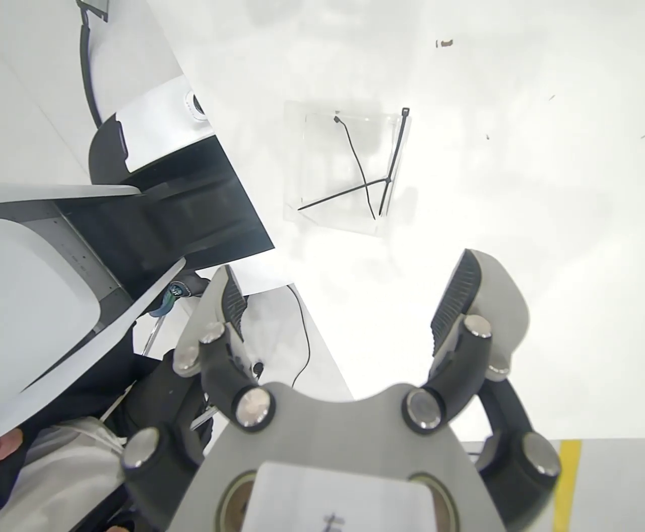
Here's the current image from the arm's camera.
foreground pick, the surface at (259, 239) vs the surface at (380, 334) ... the surface at (380, 334)
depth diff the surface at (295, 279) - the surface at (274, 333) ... -1020mm
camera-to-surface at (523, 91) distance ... 172mm
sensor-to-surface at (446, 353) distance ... 72mm
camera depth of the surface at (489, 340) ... 70mm
